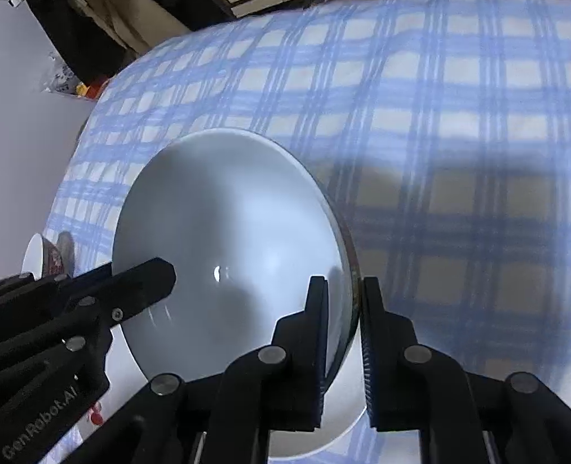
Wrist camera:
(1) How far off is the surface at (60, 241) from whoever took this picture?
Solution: 454 mm
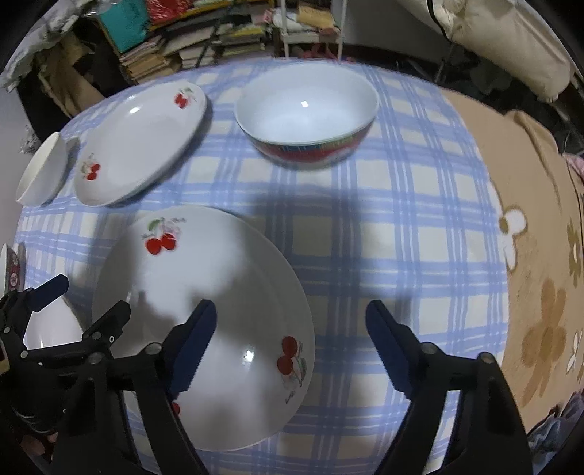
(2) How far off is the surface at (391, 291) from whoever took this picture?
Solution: 150 mm
